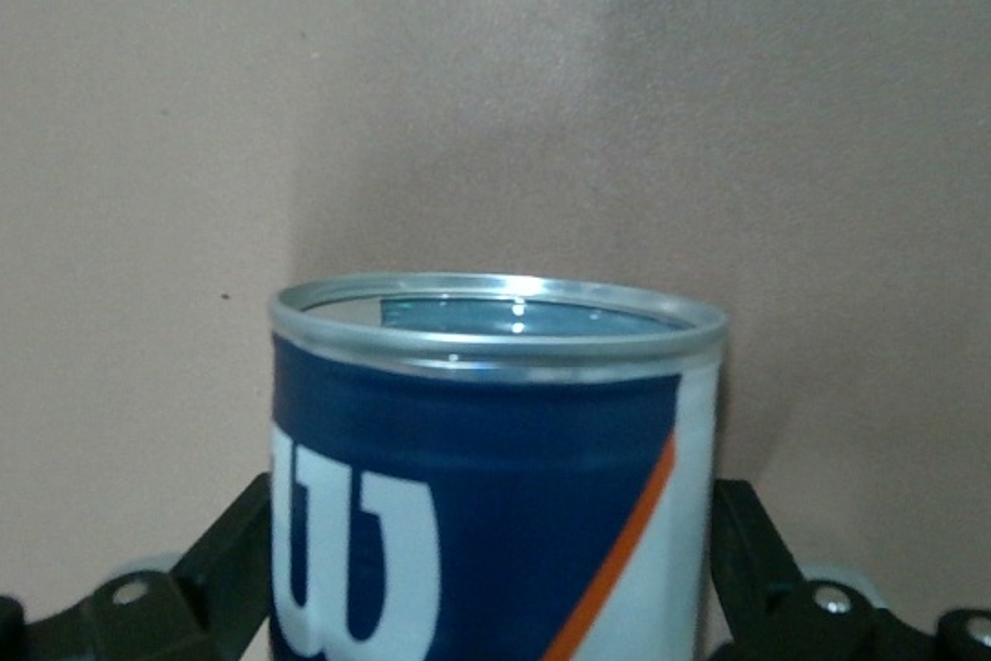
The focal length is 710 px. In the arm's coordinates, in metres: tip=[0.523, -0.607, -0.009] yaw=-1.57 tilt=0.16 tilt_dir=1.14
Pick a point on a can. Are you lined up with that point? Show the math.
Can: at (493, 440)
Spot straight below the gripper: (505, 518)
Offset right in the picture: about 0.014 m
Offset up in the picture: about 0.040 m
Picture right, in the arm's axes = (cos(yaw), sin(yaw)) = (cos(-1.57), sin(-1.57)) = (0.001, -1.000)
Picture up, in the arm's axes = (-sin(yaw), cos(yaw)) = (1.000, 0.001)
Move = offset right * picture right + offset up * picture up = 0.014 * (0.001, -1.000) + 0.040 * (1.000, 0.001) = (0.040, -0.014) m
Goal = tip + move = (0.523, -0.607) + (0.040, -0.014) = (0.563, -0.621) m
Distance to move = sqrt(0.040^2 + (-0.014)^2) = 0.042 m
Lined up (within 0.02 m)? 0.042 >= 0.02, so no
